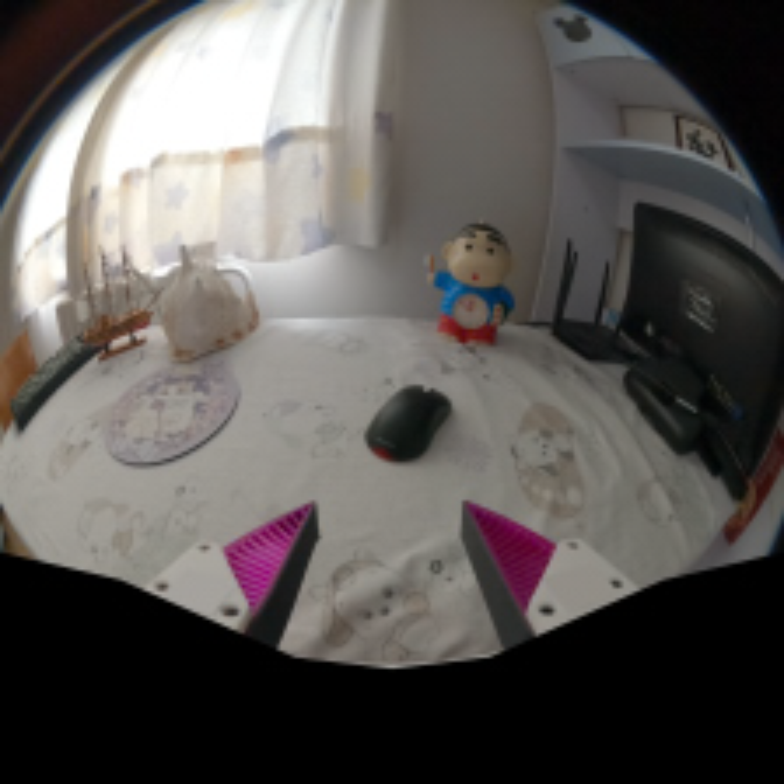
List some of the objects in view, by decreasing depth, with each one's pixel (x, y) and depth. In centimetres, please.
1. cartoon boy figurine: [474, 306]; 50.5 cm
2. white cloth-covered teapot: [197, 313]; 41.3 cm
3. black computer mouse: [411, 418]; 32.7 cm
4. round purple mat: [169, 414]; 32.0 cm

